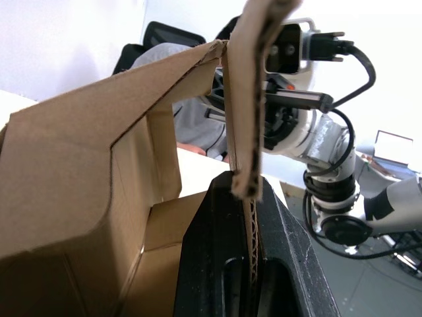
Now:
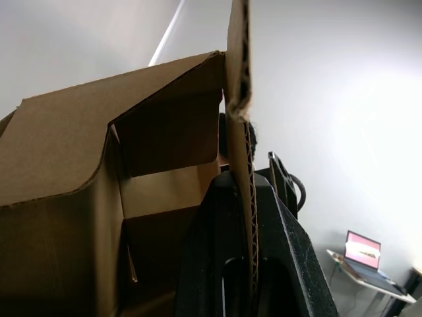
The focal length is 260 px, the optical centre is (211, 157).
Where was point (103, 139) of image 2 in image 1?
on the gripper
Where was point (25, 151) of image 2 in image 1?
moved
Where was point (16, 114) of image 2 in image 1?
on the gripper
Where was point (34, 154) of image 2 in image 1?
moved
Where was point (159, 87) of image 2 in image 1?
on the gripper
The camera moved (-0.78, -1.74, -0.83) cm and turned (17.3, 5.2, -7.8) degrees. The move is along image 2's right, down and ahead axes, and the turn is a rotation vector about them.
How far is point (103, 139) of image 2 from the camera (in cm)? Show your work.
In image 1: it moves with the camera, so can't triangulate
Depth ≈ 6.9 cm
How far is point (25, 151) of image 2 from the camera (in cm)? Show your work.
In image 1: it moved, so can't triangulate
Depth ≈ 7.4 cm
